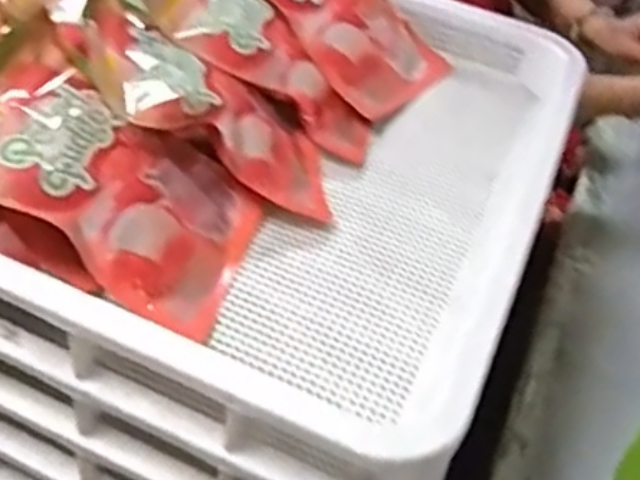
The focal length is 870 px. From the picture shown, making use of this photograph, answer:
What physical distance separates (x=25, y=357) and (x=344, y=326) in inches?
7.90

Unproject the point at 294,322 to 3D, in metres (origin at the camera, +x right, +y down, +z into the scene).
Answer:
(-0.017, 0.052, 0.554)

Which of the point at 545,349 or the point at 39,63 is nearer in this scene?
the point at 39,63

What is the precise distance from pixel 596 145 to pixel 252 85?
0.666 meters

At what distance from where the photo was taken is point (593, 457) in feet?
2.471

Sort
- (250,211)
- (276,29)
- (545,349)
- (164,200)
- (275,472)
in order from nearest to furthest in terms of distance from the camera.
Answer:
(275,472) → (164,200) → (250,211) → (276,29) → (545,349)

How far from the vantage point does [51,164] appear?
0.509 meters

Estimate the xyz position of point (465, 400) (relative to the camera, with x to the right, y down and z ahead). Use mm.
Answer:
(75, 84, 467)

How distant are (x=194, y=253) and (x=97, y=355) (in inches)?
3.51

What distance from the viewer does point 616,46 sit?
3.379 ft

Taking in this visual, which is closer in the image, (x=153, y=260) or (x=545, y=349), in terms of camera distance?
(x=153, y=260)

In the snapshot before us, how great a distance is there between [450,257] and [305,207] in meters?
0.106

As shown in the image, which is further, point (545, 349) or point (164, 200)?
point (545, 349)

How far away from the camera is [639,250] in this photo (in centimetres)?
97.1

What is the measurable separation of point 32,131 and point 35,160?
0.021 meters

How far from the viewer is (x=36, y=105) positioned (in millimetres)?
539

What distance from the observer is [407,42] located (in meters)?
0.767

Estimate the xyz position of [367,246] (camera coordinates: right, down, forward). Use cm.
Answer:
(3.3, 0.4, 61.0)

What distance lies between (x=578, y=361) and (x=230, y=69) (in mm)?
436

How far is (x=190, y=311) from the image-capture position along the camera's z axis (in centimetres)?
53.0

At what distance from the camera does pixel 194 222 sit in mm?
560

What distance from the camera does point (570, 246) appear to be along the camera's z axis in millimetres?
988

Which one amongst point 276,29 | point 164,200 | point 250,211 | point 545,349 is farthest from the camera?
point 545,349
